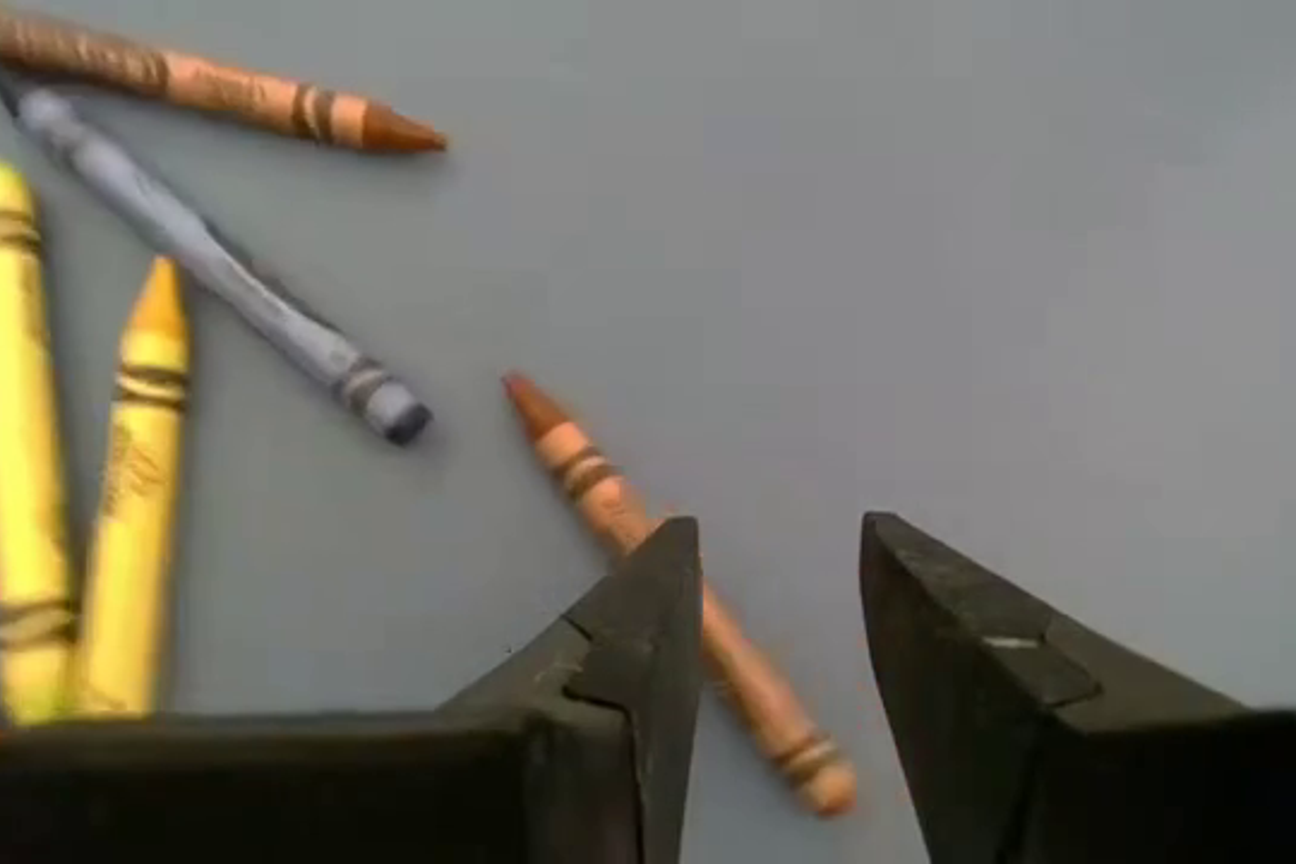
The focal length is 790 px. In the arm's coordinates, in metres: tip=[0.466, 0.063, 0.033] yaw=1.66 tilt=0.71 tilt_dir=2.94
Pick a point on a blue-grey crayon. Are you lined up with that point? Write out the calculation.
Blue-grey crayon: at (82, 147)
Where the gripper would land if lowered vertically: (720, 591)
Error right in the image: about -0.108 m
Error up in the image: about 0.065 m
Image right, in the arm's axes = (cos(yaw), sin(yaw)) = (cos(1.66), sin(1.66)) = (-0.089, 0.996)
Image up, in the arm's axes = (-sin(yaw), cos(yaw)) = (-0.996, -0.089)
Move = error right * image right + error up * image up = -0.108 * (-0.089, 0.996) + 0.065 * (-0.996, -0.089) = (-0.055, -0.113) m
Goal = tip + move = (0.466, 0.063) + (-0.055, -0.113) = (0.411, -0.050) m
Distance to move = sqrt((-0.055)^2 + (-0.113)^2) = 0.126 m
Lined up (within 0.02 m)? 0.126 >= 0.02, so no
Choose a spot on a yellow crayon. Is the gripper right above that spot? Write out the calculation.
Yellow crayon: at (135, 524)
Where the gripper would land if lowered vertically: (720, 591)
Error right in the image: about -0.090 m
Error up in the image: about 0.006 m
Image right, in the arm's axes = (cos(yaw), sin(yaw)) = (cos(1.66), sin(1.66)) = (-0.089, 0.996)
Image up, in the arm's axes = (-sin(yaw), cos(yaw)) = (-0.996, -0.089)
Move = error right * image right + error up * image up = -0.090 * (-0.089, 0.996) + 0.006 * (-0.996, -0.089) = (0.002, -0.090) m
Goal = tip + move = (0.466, 0.063) + (0.002, -0.090) = (0.468, -0.027) m
Distance to move = sqrt(0.002^2 + (-0.090)^2) = 0.090 m
Lined up (within 0.02 m)? 0.090 >= 0.02, so no
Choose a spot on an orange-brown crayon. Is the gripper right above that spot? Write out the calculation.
Orange-brown crayon: at (795, 745)
Where the gripper would land if lowered vertically: (720, 591)
Error right in the image: about 0.013 m
Error up in the image: about -0.025 m
Image right, in the arm's axes = (cos(yaw), sin(yaw)) = (cos(1.66), sin(1.66)) = (-0.089, 0.996)
Image up, in the arm's axes = (-sin(yaw), cos(yaw)) = (-0.996, -0.089)
Move = error right * image right + error up * image up = 0.013 * (-0.089, 0.996) + (-0.025) * (-0.996, -0.089) = (0.024, 0.015) m
Goal = tip + move = (0.466, 0.063) + (0.024, 0.015) = (0.490, 0.078) m
Distance to move = sqrt(0.024^2 + 0.015^2) = 0.028 m
Lined up (within 0.02 m)? 0.028 >= 0.02, so no
